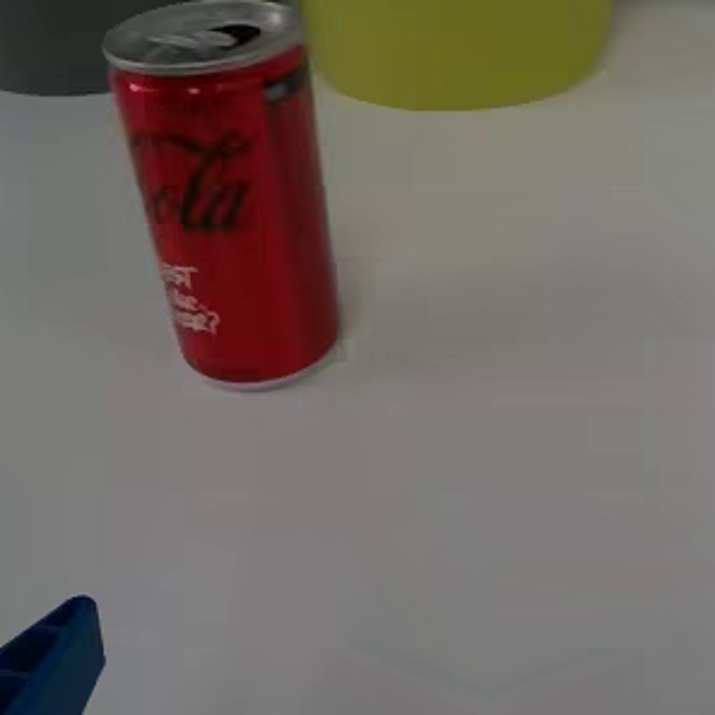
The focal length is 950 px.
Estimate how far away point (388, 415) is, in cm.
28.0
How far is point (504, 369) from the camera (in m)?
0.295
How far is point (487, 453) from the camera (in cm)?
26.5
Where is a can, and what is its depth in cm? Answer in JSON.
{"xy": [225, 198], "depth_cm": 24.7}
